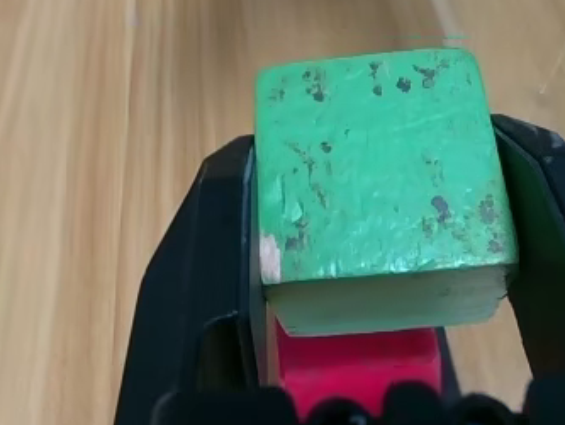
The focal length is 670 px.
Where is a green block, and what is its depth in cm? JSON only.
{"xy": [384, 226], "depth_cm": 10.8}
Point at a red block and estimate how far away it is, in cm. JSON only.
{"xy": [355, 366], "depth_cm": 16.3}
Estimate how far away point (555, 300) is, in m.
0.095
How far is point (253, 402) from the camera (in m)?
0.065
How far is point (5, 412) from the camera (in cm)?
21.5
